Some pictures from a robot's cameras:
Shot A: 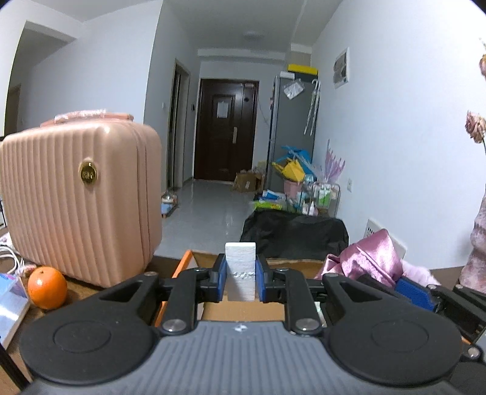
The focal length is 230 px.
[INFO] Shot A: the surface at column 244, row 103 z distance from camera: 4.2 m
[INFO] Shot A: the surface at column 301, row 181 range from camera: 2.2 m
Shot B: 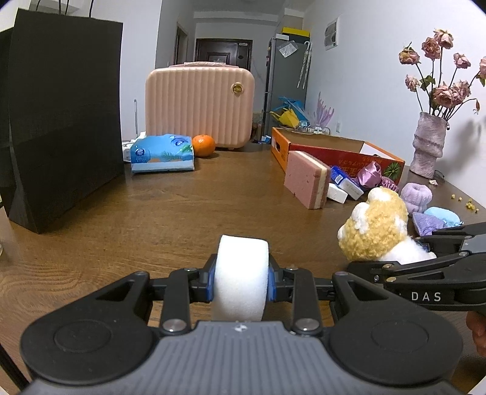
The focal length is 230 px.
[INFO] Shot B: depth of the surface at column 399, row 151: 1.1 m
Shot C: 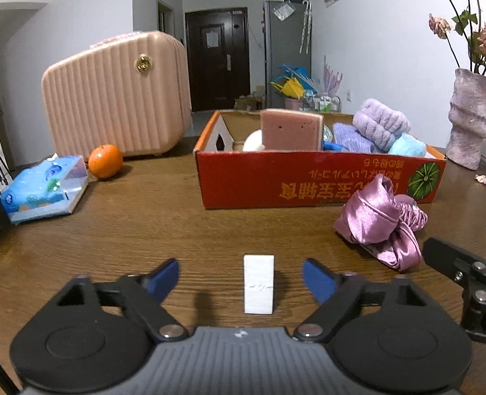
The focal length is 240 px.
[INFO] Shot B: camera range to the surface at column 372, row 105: 1.3 m
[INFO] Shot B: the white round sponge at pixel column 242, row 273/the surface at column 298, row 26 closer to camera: the white round sponge at pixel column 242, row 273
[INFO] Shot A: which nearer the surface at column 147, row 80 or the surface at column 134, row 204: the surface at column 134, row 204
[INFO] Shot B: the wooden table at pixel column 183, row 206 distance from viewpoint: 0.3 m
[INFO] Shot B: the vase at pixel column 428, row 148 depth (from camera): 0.6 m
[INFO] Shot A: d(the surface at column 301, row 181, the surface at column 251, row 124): 2.5 m
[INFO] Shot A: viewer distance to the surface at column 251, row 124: 4.3 m
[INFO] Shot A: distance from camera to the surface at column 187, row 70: 3.3 m
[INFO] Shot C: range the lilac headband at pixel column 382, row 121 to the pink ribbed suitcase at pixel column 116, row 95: 0.4 m
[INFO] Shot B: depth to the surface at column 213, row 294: 0.1 m
